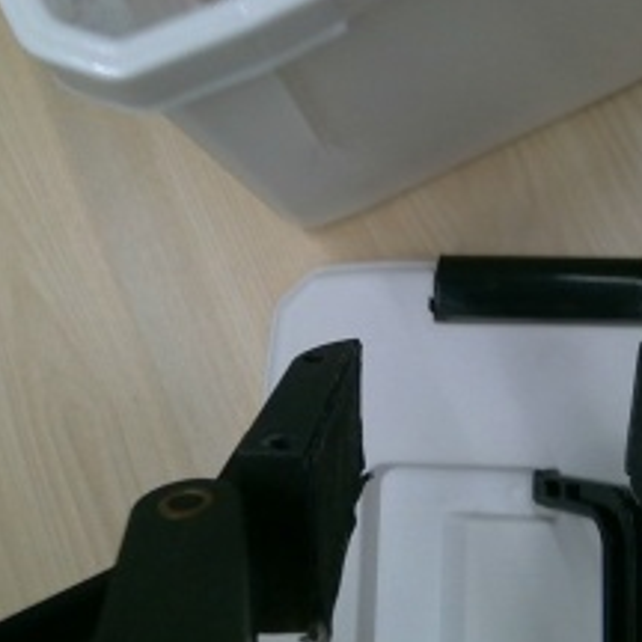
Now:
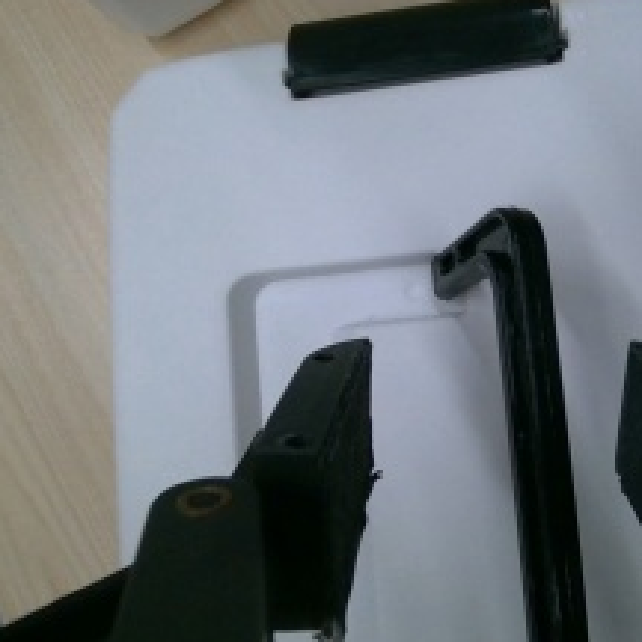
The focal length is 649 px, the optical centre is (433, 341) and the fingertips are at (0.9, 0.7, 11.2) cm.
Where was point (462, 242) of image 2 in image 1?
[567, 484]
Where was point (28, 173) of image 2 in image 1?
[184, 324]
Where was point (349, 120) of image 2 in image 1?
[480, 345]
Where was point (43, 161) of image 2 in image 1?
[197, 314]
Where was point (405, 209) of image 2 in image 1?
[516, 427]
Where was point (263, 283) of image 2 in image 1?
[389, 468]
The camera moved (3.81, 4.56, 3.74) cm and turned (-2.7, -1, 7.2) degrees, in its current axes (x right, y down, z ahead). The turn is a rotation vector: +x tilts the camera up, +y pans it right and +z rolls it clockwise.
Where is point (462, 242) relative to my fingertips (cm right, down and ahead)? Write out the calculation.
Same point in image 1: (567, 484)
Lens distortion: small
Corrected for the turn = (567, 484) rotated by (2.7, 1, -7.2) degrees = (593, 434)
Disparity in y = 434 - 242 = 192 px
Pixels from centre = 434 - 341 = 93 px
Depth = (focal length × move down - pixels from centre × move ahead) / disparity = (649 × 4.56 - 93 × 3.74) / 192 = (2959.44 - 347.82) / 192 = 2611.62 / 192 = 13.6 cm
Right of the camera = (x - centre x) × depth / focal length = (462 - 433) × 13.6 / 649 = 0.6 cm
Down from the camera = (y - centre y) × depth / focal length = (242 - 341) × 13.6 / 649 = -2.1 cm
From the fingertips = (right, down, depth) - fingertips = (0.6, -2.1, 13.6) - (0.9, 0.7, 11.2) = (-0.3, -2.8, 2.4) cm
Between the fingers? no
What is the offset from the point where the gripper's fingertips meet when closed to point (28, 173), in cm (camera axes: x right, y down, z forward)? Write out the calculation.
Same point in image 1: (184, 324)
Lens distortion: small
Corrected for the turn = (184, 324) rotated by (2.7, 1, -7.2) degrees = (195, 324)
Disparity in x = 195 - 28 = 167 px
Pixels from centre = 195 - 433 = -238 px
Depth = (focal length × move right - pixels from centre × move ahead) / disparity = (649 × 3.81 - (-238) × 3.74) / 167 = (2472.69 - (-890.12)) / 167 = 3362.81 / 167 = 20.1 cm
Right of the camera ≈ -12.7 cm
Down from the camera ≈ -5.3 cm
From the fingertips = (right, down, depth) - fingertips = (-12.7, -5.3, 20.1) - (0.9, 0.7, 11.2) = (-13.6, -6.0, 8.9) cm
Between the fingers? no
